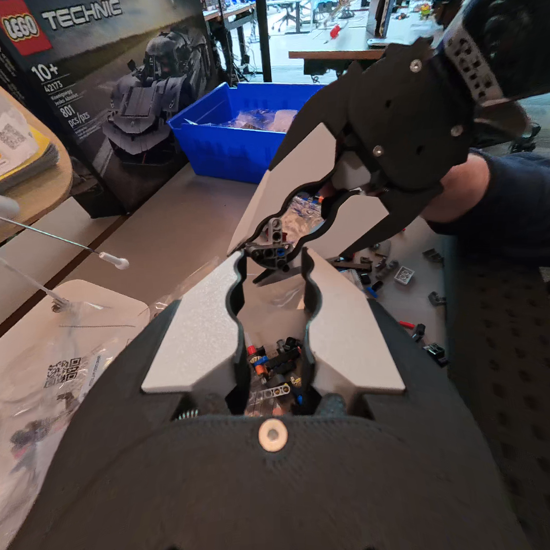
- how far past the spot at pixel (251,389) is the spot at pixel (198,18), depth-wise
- The gap is 0.238 m.
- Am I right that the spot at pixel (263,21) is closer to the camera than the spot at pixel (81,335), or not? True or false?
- False
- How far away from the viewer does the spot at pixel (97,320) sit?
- It's 0.290 m away.
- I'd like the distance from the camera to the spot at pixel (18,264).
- Around 0.368 m.
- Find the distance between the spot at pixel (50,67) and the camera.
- Around 0.280 m.
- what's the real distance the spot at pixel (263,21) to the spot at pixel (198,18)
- approx 0.940 m
